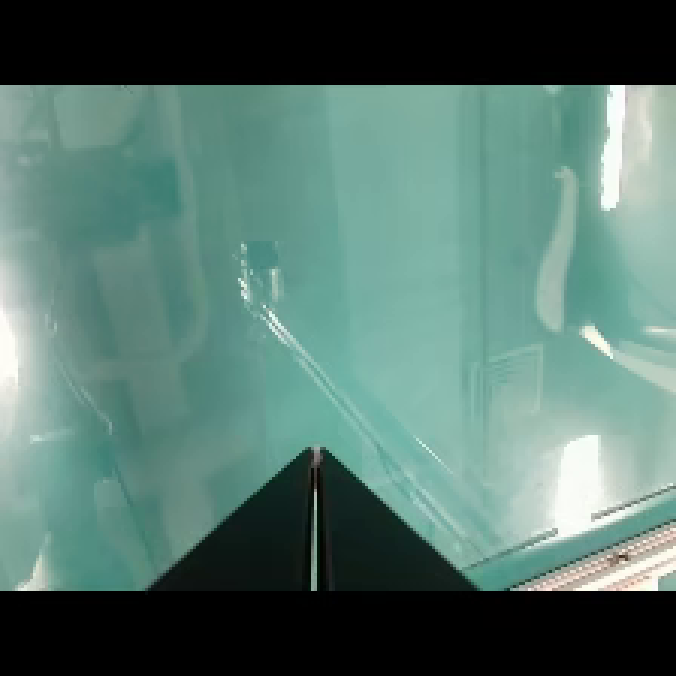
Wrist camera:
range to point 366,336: 32 centimetres.
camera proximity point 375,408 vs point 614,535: Point 375,408.
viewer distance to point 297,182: 28 centimetres.
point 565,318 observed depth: 36 centimetres.
